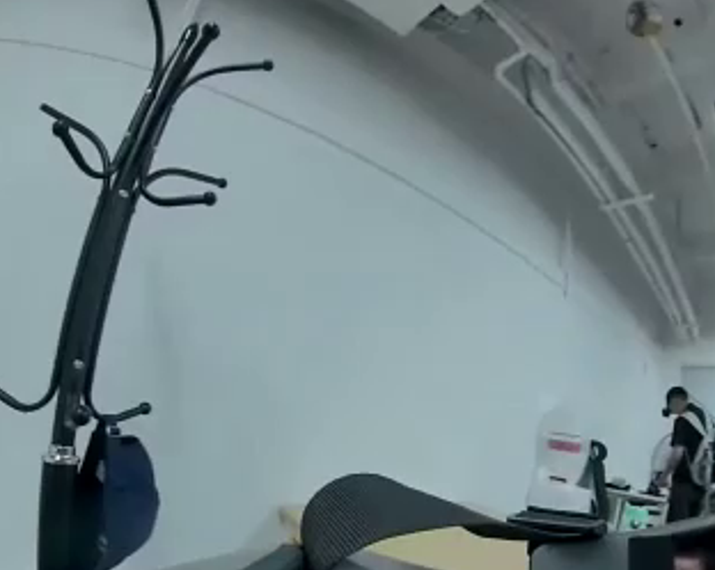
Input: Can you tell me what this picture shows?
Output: It shows a wide-angle view of a room with pale walls, a black coat stand with a dark blue item hanging from it on the left, a curved black ridged surface at the bottom, and a person in dark clothes and a cap standing in the background on the right.
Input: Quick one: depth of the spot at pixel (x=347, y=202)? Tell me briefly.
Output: Close to 1.53 m.
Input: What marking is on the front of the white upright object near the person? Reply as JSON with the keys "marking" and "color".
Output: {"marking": "horizontal band", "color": "pinkish red"}
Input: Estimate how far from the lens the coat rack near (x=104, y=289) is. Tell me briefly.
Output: Depth: 0.43 m.
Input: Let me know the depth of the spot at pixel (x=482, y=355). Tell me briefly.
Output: About 1.86 m.
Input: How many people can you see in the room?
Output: There is one person visible.
